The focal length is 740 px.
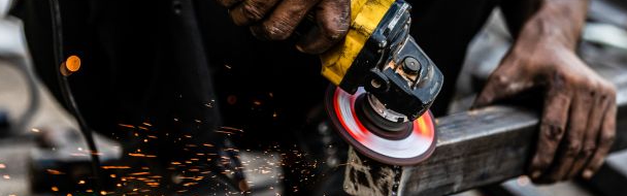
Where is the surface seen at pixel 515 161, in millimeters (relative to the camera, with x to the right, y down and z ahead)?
(463, 145, 1678)

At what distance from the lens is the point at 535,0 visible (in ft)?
6.62

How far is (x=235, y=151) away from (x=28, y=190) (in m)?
0.76

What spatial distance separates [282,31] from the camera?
1.26 metres

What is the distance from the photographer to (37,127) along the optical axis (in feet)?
9.30

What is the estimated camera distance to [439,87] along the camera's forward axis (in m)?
1.33

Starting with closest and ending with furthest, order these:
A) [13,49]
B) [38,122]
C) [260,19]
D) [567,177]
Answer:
1. [260,19]
2. [567,177]
3. [38,122]
4. [13,49]

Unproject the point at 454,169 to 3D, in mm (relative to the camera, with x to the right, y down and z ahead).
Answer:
(295, 150, 1537)

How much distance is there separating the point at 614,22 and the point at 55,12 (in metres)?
2.69

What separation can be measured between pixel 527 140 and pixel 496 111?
96mm

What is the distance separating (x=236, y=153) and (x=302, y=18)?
0.71 metres

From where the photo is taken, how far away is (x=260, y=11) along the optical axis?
1250 mm

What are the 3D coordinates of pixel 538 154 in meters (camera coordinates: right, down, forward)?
(0.52, 0.13, 1.68)

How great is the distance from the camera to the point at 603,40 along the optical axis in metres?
3.17

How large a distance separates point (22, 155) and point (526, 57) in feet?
5.58

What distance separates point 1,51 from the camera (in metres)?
3.48

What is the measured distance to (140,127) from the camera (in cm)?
182

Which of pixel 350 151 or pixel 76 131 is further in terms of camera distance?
pixel 76 131

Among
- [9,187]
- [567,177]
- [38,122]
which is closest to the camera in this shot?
[567,177]

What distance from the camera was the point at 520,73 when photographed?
69.5 inches

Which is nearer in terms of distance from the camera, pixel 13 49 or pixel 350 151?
pixel 350 151

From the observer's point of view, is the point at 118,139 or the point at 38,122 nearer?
the point at 118,139

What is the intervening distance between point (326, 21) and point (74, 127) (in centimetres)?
191
